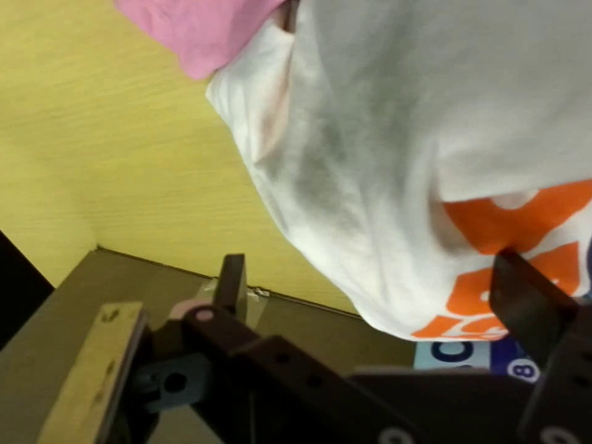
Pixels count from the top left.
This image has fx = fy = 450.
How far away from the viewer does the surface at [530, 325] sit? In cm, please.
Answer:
Maybe 13.8 centimeters.
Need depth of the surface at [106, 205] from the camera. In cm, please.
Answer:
The depth is 42.5 centimeters.
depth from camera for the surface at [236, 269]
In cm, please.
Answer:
I'd estimate 14.1 centimeters.
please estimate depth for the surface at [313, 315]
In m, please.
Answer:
Roughly 0.424 meters from the viewpoint.
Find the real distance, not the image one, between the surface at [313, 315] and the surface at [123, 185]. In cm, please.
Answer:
Estimated: 20.9 centimeters.
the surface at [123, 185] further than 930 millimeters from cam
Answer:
no
